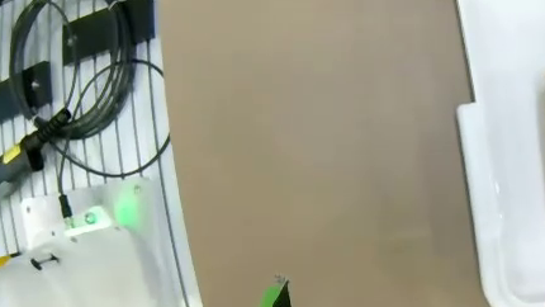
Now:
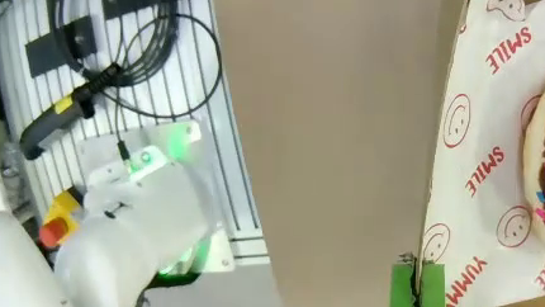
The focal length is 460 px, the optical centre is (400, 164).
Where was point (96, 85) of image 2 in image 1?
[45, 133]
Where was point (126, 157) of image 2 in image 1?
[67, 215]
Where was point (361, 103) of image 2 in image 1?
[323, 126]
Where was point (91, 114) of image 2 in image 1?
[40, 169]
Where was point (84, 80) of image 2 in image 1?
[35, 128]
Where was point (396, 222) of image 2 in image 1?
[370, 284]
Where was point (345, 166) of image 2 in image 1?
[303, 209]
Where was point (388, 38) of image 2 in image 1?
[354, 46]
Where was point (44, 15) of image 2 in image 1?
[7, 60]
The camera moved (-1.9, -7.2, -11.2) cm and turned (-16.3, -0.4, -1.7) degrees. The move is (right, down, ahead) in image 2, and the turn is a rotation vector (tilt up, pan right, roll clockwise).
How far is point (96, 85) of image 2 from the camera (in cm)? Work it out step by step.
Same point in image 1: (45, 133)
Lens distortion: too large to triangulate
Estimated depth ≈ 56.1 cm
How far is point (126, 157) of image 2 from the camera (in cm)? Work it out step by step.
Same point in image 1: (67, 215)
Lens distortion: too large to triangulate
Estimated depth ≈ 56.6 cm
